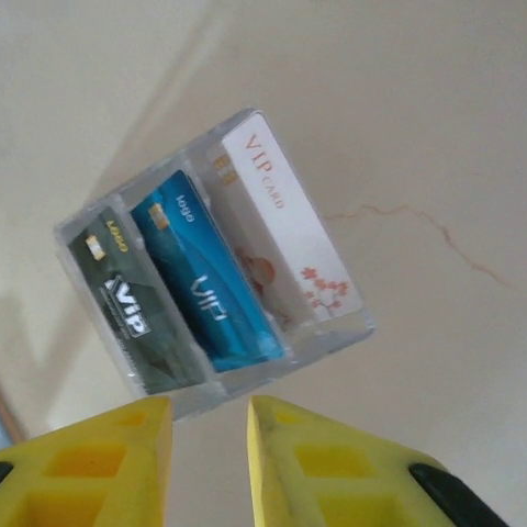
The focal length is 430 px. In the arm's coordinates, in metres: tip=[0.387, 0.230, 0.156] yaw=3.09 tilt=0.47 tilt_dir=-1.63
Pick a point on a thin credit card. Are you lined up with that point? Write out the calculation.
Thin credit card: pixel (210, 290)
Where the gripper would land: (207, 337)
Error right in the picture ≈ 0.001 m
Error up in the picture ≈ 0.022 m
Picture right, in the arm's axes = (cos(yaw), sin(yaw)) = (cos(3.09), sin(3.09)) = (-0.999, 0.052)
Picture up, in the arm's axes = (-sin(yaw), cos(yaw)) = (-0.052, -0.999)
Move = error right × picture right + error up × picture up = 0.001 × (-0.999, 0.052) + 0.022 × (-0.052, -0.999) = (-0.002, -0.022) m
Target = tip + move = (0.387, 0.230) + (-0.002, -0.022) = (0.385, 0.208) m
Distance to move = √((-0.002)² + (-0.022)²) = 0.022 m
Lined up (within 0.02 m)? 0.022 ≥ 0.02, so no
